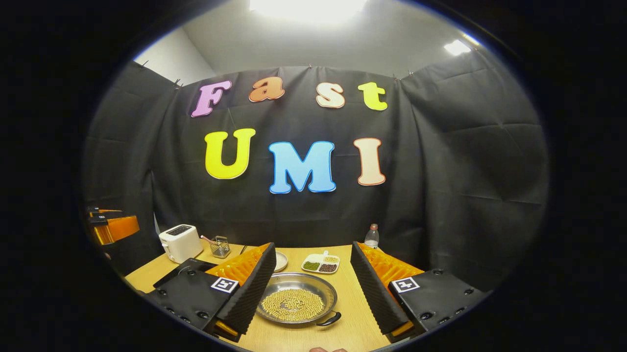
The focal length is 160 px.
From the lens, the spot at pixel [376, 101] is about 86.2 centimeters away.
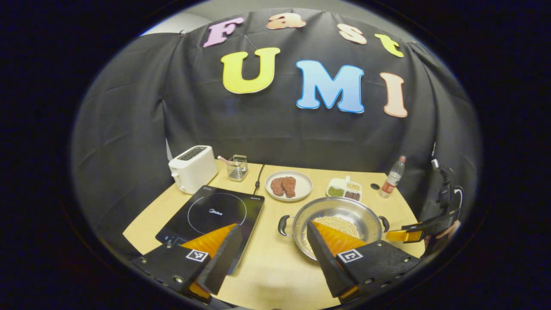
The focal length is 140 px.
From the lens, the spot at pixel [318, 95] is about 63.7 centimeters away.
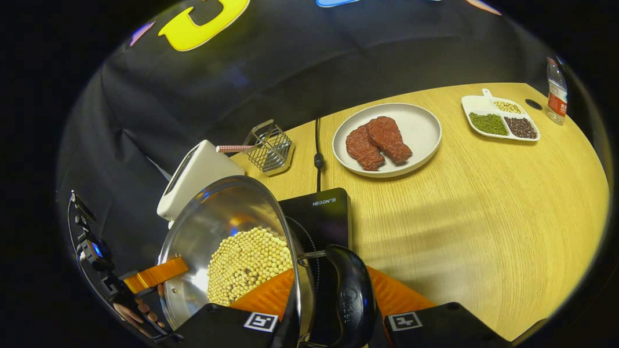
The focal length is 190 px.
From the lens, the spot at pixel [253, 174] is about 49.2 centimeters away.
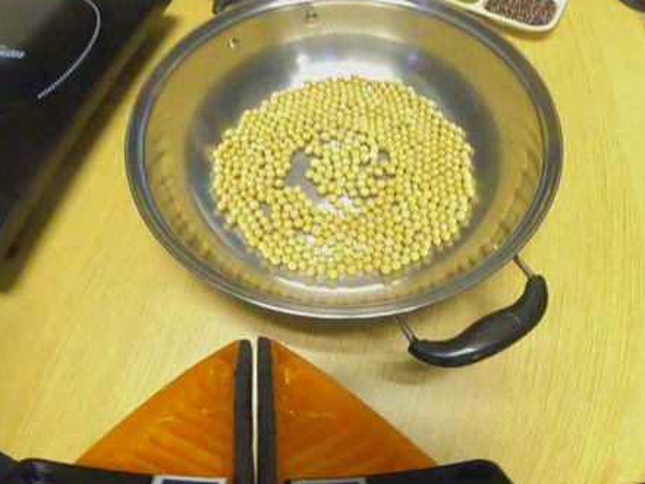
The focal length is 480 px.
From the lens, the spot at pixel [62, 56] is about 33.6 centimeters away.
